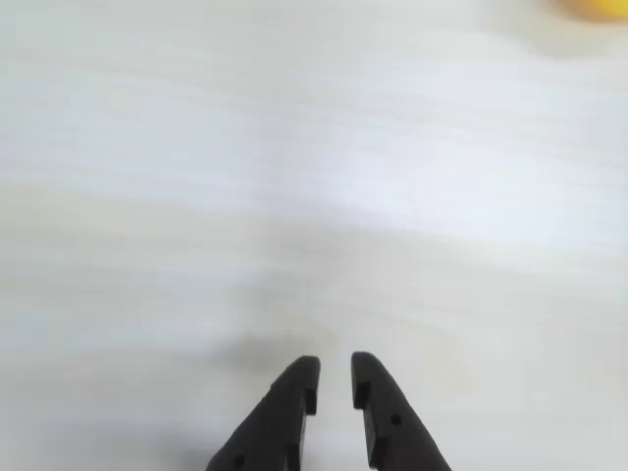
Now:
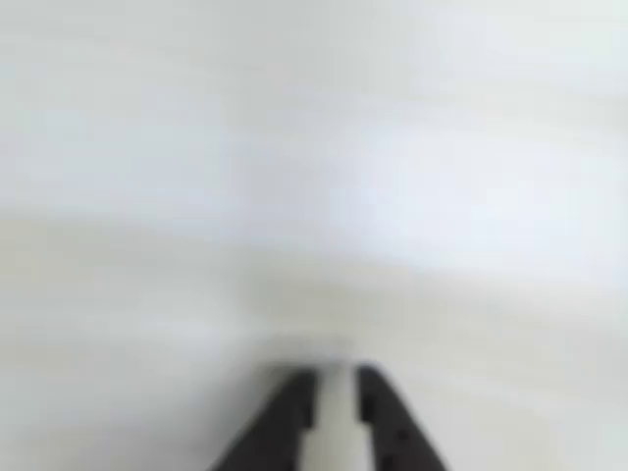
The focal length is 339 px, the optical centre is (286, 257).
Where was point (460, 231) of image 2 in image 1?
[400, 241]
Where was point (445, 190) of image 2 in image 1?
[388, 211]
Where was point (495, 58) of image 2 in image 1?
[424, 109]
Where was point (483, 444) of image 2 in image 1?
[423, 407]
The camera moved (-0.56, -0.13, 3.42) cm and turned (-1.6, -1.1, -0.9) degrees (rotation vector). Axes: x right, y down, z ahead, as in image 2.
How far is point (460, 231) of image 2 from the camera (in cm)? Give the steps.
In image 1: (400, 241)
Lens distortion: small
Without the rotation = (400, 241) rotated by (1.6, 1.1, 0.9) degrees = (408, 233)
Shift in x = 408 - 460 = -52 px
Pixels from centre = 408 - 286 = 122 px
Depth = (focal length × move right - pixels from centre × move ahead) / shift = (339 × (-0.56) - 122 × 3.42) / (-52) = (-189.84 - 417.24) / (-52) = -607.08 / (-52) = 11.7 cm
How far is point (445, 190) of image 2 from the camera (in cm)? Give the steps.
In image 1: (388, 211)
Lens distortion: small
Without the rotation = (388, 211) rotated by (1.6, 1.1, 0.9) degrees = (396, 203)
Shift in x = 396 - 445 = -49 px
Pixels from centre = 396 - 286 = 110 px
Depth = (focal length × move right - pixels from centre × move ahead) / shift = (339 × (-0.56) - 110 × 3.42) / (-49) = (-189.84 - 376.2) / (-49) = -566.04 / (-49) = 11.6 cm
